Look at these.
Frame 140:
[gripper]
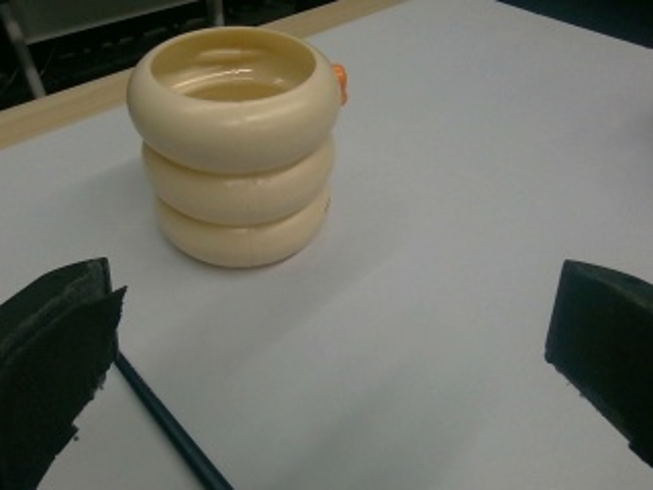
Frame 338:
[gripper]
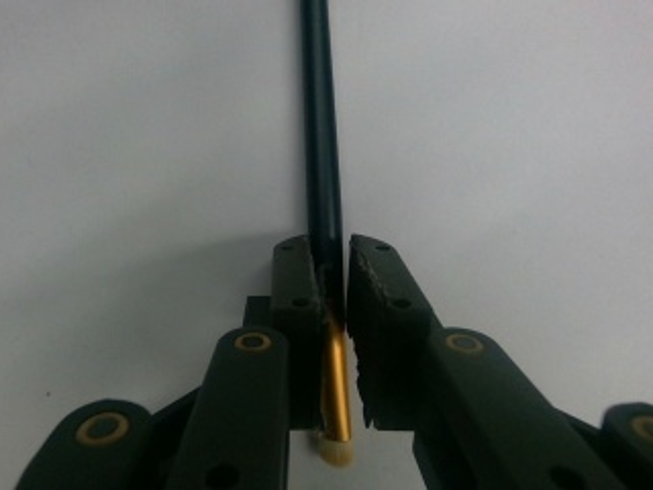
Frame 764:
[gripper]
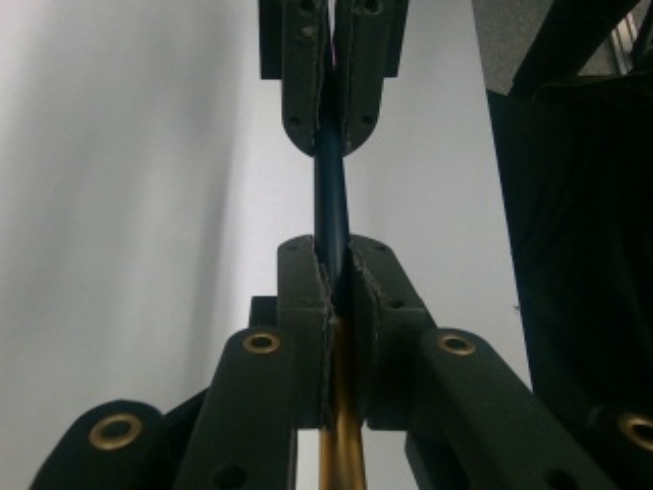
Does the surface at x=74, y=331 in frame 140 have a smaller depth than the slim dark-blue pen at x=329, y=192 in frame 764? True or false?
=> true
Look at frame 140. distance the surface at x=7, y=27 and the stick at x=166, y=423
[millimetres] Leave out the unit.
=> 1613
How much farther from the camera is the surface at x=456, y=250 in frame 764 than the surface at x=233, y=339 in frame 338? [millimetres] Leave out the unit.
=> 143
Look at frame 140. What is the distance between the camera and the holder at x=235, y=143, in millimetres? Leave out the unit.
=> 185
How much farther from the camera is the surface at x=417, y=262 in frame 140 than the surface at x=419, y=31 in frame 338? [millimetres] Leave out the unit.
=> 154
